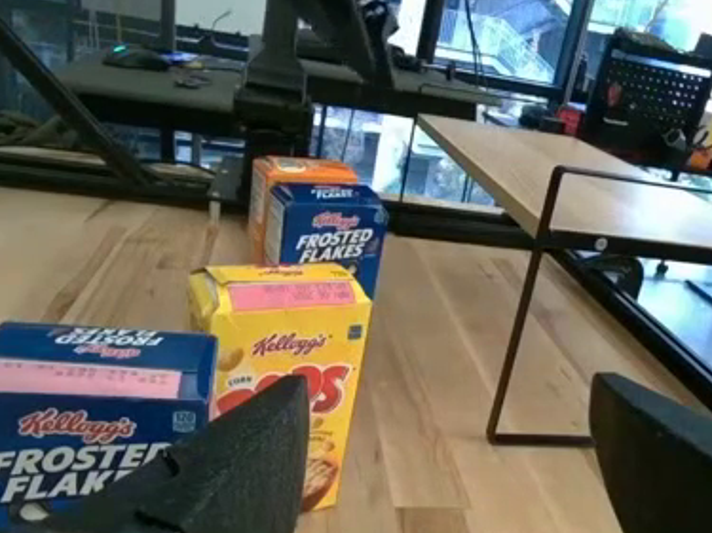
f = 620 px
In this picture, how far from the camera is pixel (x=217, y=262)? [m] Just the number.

0.599

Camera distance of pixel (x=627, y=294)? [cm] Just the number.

62.8

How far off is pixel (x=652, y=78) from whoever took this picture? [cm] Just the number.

219.5

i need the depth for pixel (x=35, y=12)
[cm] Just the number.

158.2

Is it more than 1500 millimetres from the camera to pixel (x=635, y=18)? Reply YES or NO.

YES

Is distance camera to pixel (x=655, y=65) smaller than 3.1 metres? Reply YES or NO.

YES

